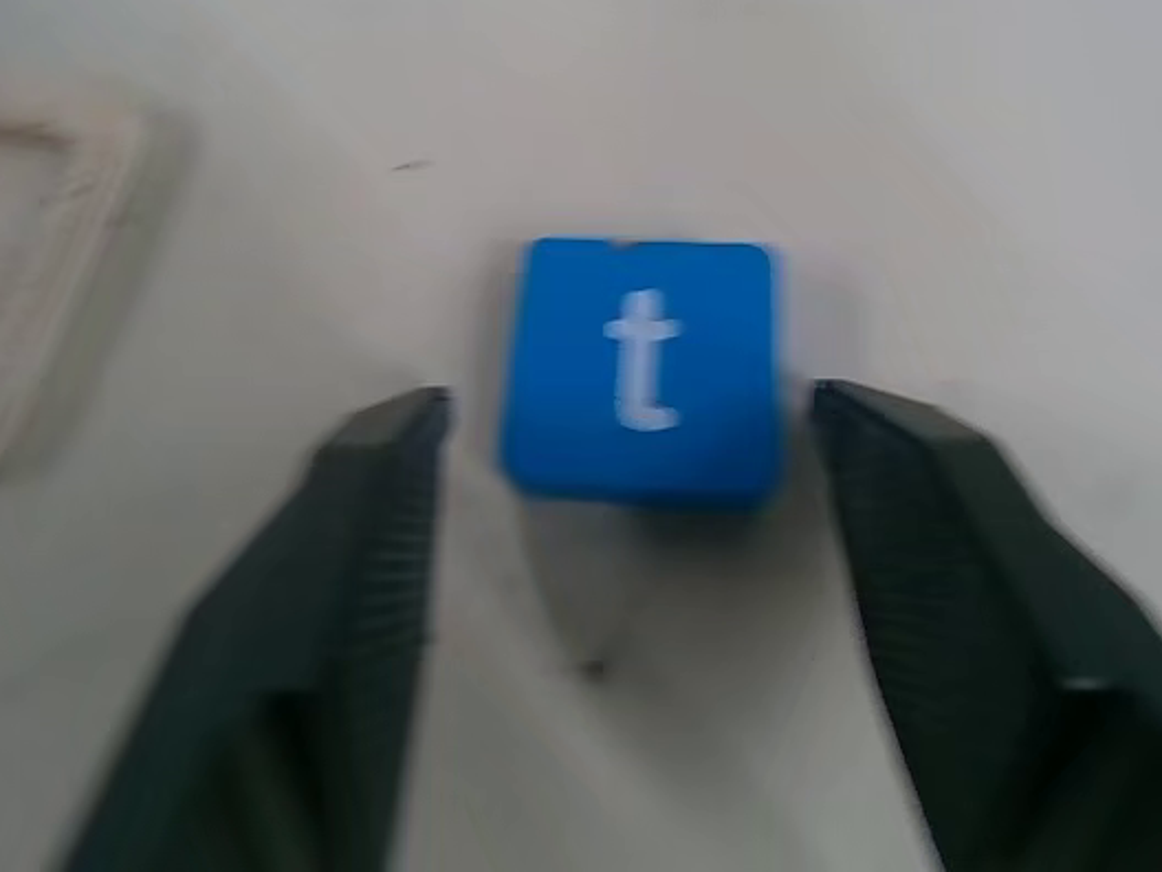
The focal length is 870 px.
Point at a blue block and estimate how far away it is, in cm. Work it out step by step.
Pixel: (643, 371)
Edge pixels: (509, 368), (777, 377)
Span in the image = sqrt((777 - 509)^2 + (377 - 368)^2) = 268 px
Real span: about 3.6 cm
Depth = focal length * real span / span in the image = 870 * 3.6 / 268 = 11.7 cm
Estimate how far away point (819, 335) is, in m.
0.132
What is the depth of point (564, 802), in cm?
10.8
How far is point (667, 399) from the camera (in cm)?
11.5
